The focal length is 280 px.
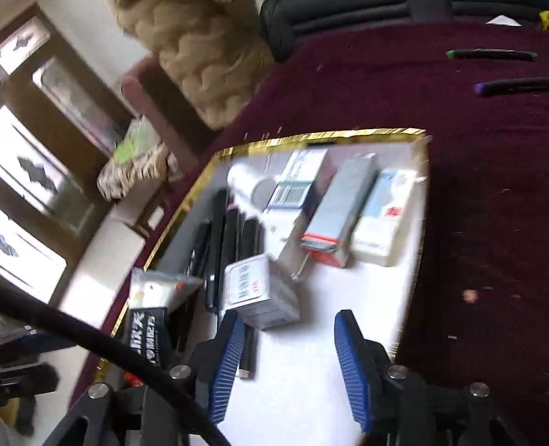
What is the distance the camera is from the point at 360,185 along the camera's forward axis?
0.705ft

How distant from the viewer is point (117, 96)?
249.4 centimetres

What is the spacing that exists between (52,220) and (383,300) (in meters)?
2.989

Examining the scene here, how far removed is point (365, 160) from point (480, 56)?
30.0 cm

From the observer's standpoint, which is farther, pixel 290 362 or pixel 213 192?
pixel 213 192

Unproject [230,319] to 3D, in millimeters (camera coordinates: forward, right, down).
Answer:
(100, -17, 36)

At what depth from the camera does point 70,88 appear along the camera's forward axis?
6.791 ft

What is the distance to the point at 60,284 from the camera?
2.190 metres

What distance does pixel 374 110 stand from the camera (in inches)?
12.19

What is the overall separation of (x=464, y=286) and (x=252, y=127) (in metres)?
0.364

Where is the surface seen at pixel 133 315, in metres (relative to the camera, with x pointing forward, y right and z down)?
(0.210, -0.121, 0.076)

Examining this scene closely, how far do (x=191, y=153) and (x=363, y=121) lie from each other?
1104 mm

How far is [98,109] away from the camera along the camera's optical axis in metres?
2.368

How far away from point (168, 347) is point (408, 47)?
0.535 metres

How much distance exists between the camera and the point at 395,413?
0.057 metres

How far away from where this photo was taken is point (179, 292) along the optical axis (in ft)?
0.721

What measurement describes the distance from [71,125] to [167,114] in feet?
6.431

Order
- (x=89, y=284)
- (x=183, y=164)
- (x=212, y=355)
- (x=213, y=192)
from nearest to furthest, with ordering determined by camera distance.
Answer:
(x=212, y=355), (x=213, y=192), (x=183, y=164), (x=89, y=284)

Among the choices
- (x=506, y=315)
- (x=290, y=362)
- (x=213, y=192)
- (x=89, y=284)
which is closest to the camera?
(x=506, y=315)

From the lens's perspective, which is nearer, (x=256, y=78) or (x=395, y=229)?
(x=395, y=229)

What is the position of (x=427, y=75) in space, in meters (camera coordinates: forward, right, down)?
(0.306, 0.202, -0.206)

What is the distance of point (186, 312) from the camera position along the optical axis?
0.762 ft

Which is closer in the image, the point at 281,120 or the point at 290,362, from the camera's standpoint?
the point at 290,362
